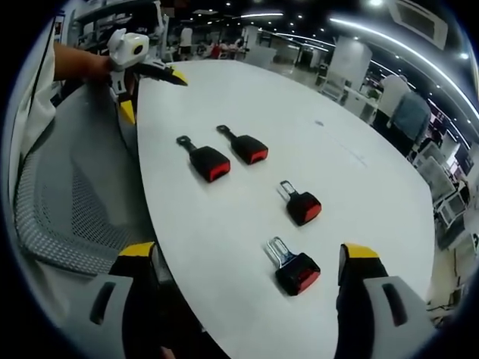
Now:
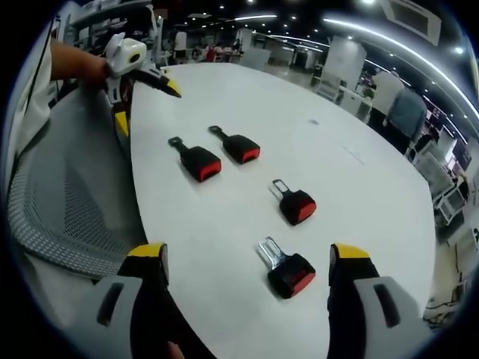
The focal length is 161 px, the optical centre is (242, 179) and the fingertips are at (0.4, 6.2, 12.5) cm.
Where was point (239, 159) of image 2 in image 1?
[248, 160]
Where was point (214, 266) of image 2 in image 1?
[222, 264]
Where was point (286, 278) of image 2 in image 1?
[293, 276]
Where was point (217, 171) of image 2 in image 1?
[226, 171]
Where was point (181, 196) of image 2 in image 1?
[190, 196]
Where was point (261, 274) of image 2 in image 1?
[268, 272]
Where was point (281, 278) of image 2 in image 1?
[288, 276]
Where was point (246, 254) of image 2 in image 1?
[254, 254]
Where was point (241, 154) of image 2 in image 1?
[249, 155]
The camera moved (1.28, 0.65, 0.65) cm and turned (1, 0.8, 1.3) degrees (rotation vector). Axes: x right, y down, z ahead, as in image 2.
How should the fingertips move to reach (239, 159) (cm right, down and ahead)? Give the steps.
In image 1: (248, 160)
Lens distortion: small
Without the rotation = (248, 160) rotated by (-1, -0.8, -1.3) degrees = (245, 163)
Disparity in x = 245 - 239 = 6 px, too small to triangulate
Estimated depth ≈ 35.0 cm
Right of the camera = (x - centre x) * depth / focal length = (239 - 242) * 35.0 / 161 = -0.7 cm
Down from the camera = (y - centre y) * depth / focal length = (159 - 179) * 35.0 / 161 = -4.3 cm
From the fingertips = (right, down, depth) - fingertips = (-0.7, -4.3, 35.0) - (0.4, 6.2, 12.5) = (-1.1, -10.5, 22.5) cm
Between the fingers? no
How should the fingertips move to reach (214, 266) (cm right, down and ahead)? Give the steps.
In image 1: (222, 264)
Lens distortion: too large to triangulate
Estimated depth ≈ 19.7 cm
Right of the camera ≈ -3.9 cm
Down from the camera ≈ 12.0 cm
From the fingertips = (right, down, depth) - fingertips = (-3.9, 12.0, 19.7) - (0.4, 6.2, 12.5) = (-4.3, 5.8, 7.2) cm
Between the fingers? no
